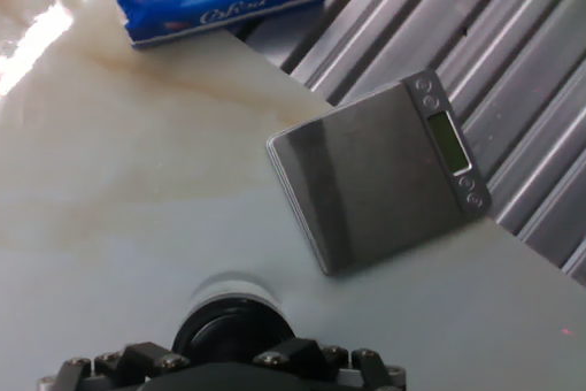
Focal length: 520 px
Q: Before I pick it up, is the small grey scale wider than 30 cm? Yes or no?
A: no
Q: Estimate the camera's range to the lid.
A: 24.9 cm
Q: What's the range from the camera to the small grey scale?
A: 35.0 cm
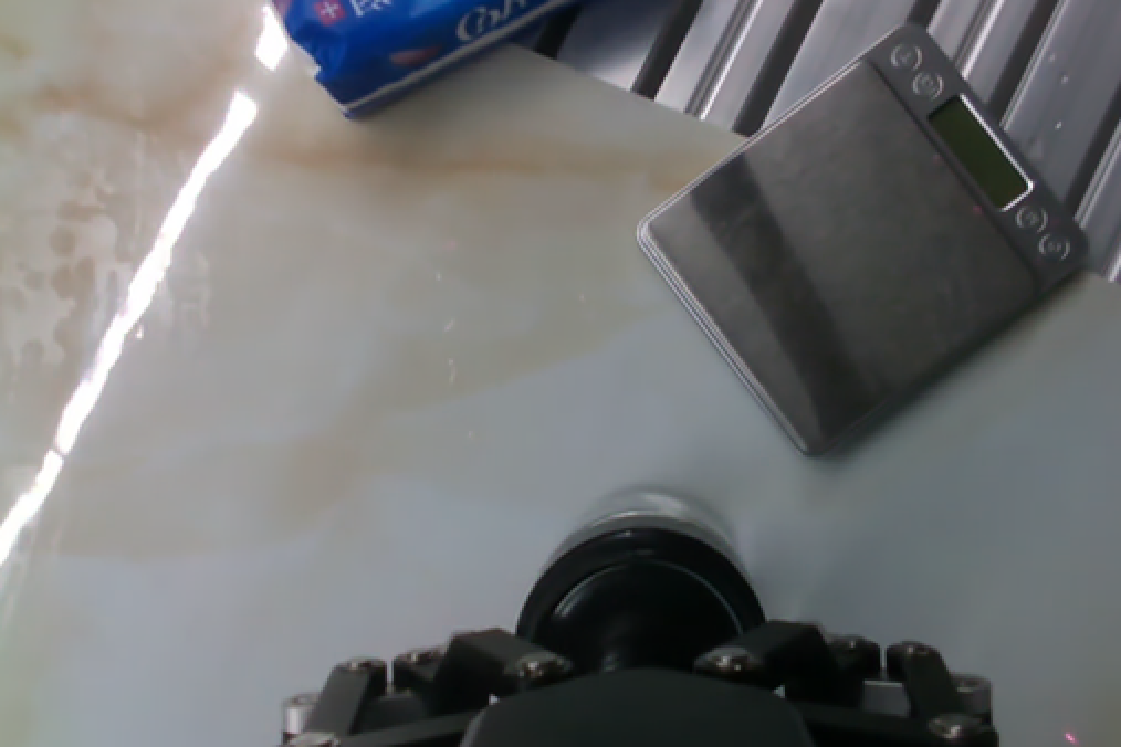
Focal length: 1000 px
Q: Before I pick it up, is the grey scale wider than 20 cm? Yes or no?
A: no
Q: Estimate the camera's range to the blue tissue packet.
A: 33.4 cm
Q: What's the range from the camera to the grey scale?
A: 35.0 cm
